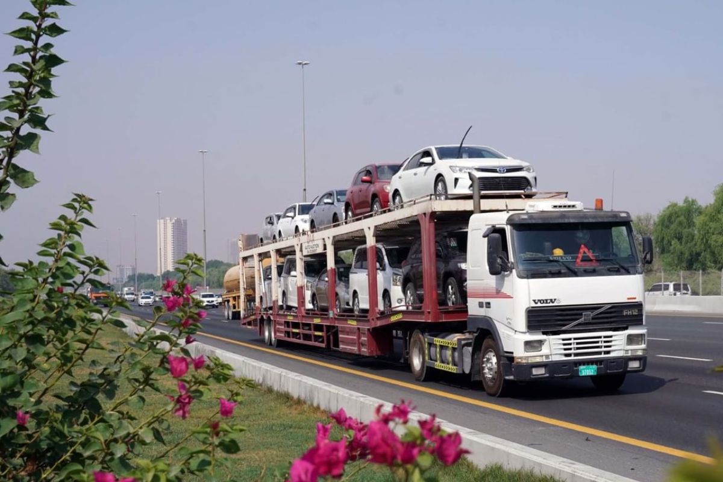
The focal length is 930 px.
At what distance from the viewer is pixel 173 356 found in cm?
360

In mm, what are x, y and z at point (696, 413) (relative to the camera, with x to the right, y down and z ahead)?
(4443, 2283, 12398)

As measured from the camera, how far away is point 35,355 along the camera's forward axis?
3.84 meters

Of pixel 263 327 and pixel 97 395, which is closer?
pixel 97 395

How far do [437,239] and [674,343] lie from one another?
972cm

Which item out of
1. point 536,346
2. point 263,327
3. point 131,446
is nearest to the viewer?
point 131,446

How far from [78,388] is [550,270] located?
1035 centimetres

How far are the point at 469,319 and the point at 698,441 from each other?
208 inches

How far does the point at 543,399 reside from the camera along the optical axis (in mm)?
14219

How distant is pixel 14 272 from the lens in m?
4.01

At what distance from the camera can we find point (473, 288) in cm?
1484

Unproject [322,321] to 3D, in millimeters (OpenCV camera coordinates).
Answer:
(-949, 1933, 22453)

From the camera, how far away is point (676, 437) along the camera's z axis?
10539mm

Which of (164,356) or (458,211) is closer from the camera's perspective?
(164,356)

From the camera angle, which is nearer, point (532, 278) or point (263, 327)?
point (532, 278)

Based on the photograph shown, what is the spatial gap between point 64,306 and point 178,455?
2.93ft

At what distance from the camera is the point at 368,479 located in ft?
24.9

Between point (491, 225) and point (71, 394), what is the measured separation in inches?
420

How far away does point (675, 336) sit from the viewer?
25.4 m

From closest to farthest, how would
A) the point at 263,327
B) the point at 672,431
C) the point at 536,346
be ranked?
the point at 672,431
the point at 536,346
the point at 263,327

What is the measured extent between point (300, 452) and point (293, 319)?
15969 millimetres

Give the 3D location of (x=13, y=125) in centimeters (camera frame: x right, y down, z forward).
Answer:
(-145, -48, 390)

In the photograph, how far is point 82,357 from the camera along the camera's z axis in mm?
4246
